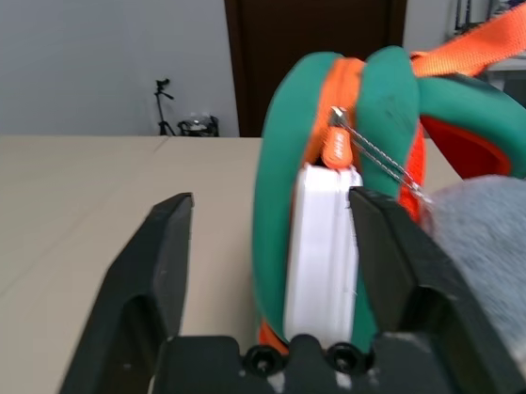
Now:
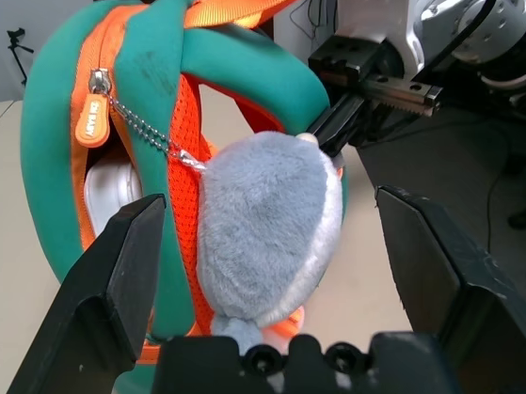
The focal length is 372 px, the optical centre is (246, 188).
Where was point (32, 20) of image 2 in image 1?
[177, 72]
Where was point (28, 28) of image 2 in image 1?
[172, 79]
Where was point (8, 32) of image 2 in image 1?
[157, 81]
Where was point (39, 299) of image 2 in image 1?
[193, 307]
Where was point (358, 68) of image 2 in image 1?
out of view
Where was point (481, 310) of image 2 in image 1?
on the gripper
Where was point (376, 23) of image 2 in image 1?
out of view
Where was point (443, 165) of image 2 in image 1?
out of view
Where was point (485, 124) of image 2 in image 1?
out of view
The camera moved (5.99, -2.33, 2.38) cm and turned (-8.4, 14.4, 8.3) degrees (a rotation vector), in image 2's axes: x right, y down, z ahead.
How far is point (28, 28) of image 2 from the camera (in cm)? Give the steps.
Match in image 1: (172, 79)
Lens distortion: small
With the camera's turn undone = (172, 79) rotated by (8.4, -14.4, -8.3) degrees = (37, 24)
Shift in x = 37 − 28 = 9 px, too small to triangulate
Depth ≈ 208.7 cm
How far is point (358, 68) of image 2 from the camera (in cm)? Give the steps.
Match in image 1: out of view, so can't triangulate
Depth ≈ 23.3 cm
